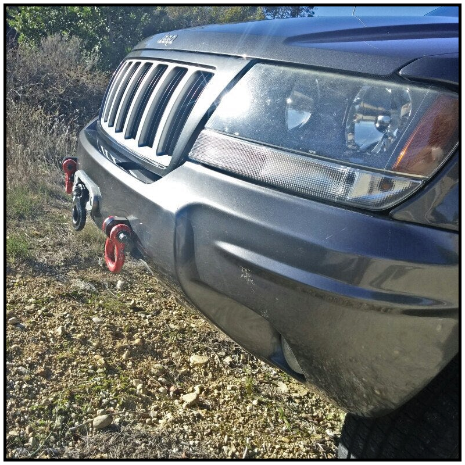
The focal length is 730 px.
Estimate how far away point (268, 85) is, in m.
1.398
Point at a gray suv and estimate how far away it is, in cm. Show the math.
Location: (300, 204)
Edge pixels: (171, 33), (457, 455)
Apparent span = √((457 − 171)² + (455 − 33)²) = 510 px
Actual span ≈ 91.3 cm
Distance from the camera = focal length × actual span / apparent span = 730 × 91.3 / 510 = 130.7 cm
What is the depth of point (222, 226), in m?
1.344
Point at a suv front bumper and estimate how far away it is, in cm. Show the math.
Location: (296, 275)
Edge pixels: (78, 165), (453, 354)
Apparent span = √((453 − 78)² + (354 − 165)²) = 420 px
Actual span ≈ 73.2 cm
Distance from the camera = focal length × actual span / apparent span = 730 × 73.2 / 420 = 127.2 cm
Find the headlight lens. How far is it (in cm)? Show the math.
Location: (331, 133)
Edge pixels: (206, 127), (457, 140)
Apparent span = √((457 − 206)² + (140 − 127)²) = 251 px
Actual span ≈ 43.9 cm
Distance from the camera = focal length × actual span / apparent span = 730 × 43.9 / 251 = 127.7 cm
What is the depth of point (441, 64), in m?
1.206
